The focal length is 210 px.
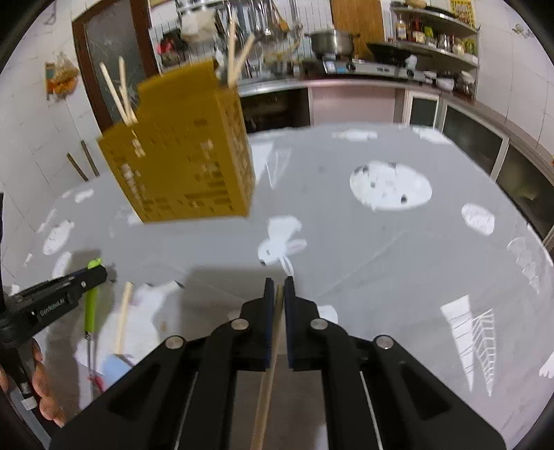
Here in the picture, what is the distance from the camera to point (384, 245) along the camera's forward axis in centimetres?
17.5

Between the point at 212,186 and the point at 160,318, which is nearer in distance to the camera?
the point at 160,318

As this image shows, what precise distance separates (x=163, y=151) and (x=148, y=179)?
0.042 metres

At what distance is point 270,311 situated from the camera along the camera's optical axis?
0.084 metres

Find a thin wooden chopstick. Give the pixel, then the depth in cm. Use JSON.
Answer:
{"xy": [268, 381], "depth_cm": 9.1}

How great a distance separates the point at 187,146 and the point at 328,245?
153mm

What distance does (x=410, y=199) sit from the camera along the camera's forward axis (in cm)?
20.9

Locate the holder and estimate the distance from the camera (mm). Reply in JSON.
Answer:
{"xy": [187, 163], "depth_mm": 181}

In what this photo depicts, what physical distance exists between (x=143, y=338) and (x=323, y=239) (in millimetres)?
185

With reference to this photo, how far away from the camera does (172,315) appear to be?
0.153 m

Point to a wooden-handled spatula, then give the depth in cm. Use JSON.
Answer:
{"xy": [123, 318], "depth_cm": 14.9}

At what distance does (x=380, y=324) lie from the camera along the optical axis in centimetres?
13.0

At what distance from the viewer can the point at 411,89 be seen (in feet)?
2.730

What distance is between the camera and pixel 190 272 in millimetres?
182

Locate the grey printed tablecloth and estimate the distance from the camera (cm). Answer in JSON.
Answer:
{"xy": [381, 260], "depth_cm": 16.6}

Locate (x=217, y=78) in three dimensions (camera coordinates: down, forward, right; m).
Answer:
(-0.163, 0.185, -0.066)

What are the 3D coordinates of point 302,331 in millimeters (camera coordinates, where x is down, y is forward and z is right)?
(38, 72, 9)

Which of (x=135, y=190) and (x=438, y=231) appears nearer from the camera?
(x=438, y=231)

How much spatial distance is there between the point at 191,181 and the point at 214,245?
67 mm

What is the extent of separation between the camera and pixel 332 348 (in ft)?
0.194

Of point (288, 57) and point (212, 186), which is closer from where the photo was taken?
point (212, 186)
